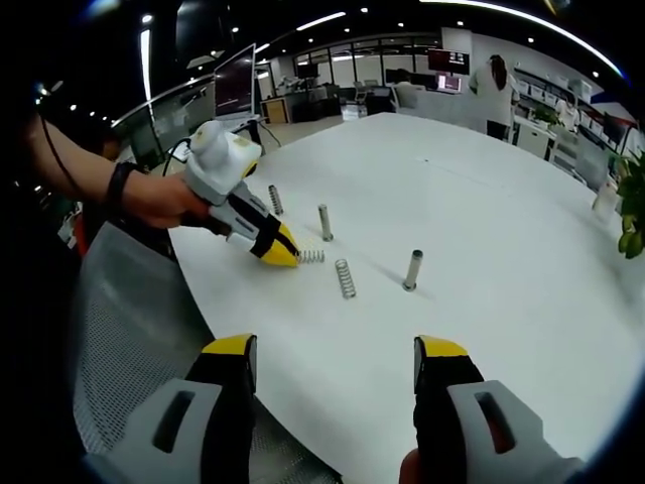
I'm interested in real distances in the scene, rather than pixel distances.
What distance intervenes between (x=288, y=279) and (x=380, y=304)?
0.401ft

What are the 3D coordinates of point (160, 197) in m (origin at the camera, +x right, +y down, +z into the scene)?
(-0.189, -0.055, 0.178)

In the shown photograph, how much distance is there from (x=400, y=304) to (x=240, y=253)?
25.3 centimetres

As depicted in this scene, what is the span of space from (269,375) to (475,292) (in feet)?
0.849

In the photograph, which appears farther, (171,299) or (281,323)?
(171,299)

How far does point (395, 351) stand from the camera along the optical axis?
19.2 centimetres

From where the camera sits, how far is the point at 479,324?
19.0cm

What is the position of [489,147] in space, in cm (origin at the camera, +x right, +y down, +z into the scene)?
(60.1, -37.5, 58.1)

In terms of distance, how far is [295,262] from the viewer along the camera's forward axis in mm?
281

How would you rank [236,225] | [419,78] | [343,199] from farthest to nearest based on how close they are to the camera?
[419,78], [343,199], [236,225]

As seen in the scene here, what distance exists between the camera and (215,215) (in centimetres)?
20.7

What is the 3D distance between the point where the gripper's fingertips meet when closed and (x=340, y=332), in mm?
97

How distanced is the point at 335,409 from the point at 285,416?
49mm

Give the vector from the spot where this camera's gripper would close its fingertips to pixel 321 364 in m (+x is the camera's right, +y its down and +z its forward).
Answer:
(-0.013, 0.058, 0.067)

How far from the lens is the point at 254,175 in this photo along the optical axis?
0.550 meters

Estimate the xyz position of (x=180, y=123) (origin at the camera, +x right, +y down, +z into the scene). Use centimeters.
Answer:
(-403.0, -330.7, 397.2)

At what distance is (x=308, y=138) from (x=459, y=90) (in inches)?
117.18

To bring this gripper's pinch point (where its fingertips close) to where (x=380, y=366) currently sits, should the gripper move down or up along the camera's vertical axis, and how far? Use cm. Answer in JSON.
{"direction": "down", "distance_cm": 5.7}

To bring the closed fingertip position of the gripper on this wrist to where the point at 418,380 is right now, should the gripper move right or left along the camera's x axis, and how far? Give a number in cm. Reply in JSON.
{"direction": "right", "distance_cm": 3.4}

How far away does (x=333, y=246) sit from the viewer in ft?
1.017

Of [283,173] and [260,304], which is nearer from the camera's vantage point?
[260,304]

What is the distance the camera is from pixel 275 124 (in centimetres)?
460.5

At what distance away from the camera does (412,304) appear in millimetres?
227

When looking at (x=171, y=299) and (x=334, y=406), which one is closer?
(x=334, y=406)

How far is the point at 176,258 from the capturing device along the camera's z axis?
354 millimetres

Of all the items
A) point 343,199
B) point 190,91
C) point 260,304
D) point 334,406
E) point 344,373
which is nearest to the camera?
point 334,406

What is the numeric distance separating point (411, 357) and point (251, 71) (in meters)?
0.721
